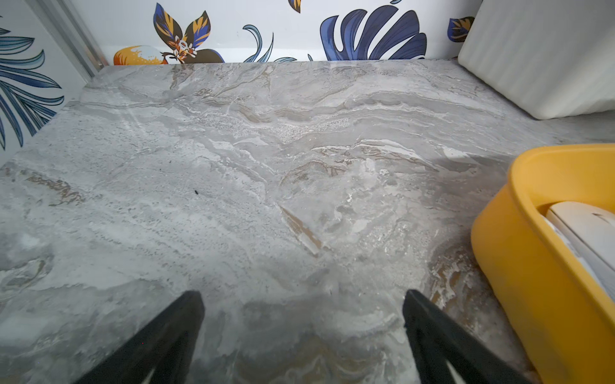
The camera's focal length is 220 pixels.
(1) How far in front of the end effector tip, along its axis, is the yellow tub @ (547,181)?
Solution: about 7.3 cm
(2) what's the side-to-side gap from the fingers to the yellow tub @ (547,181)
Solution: 17.2 cm to the right
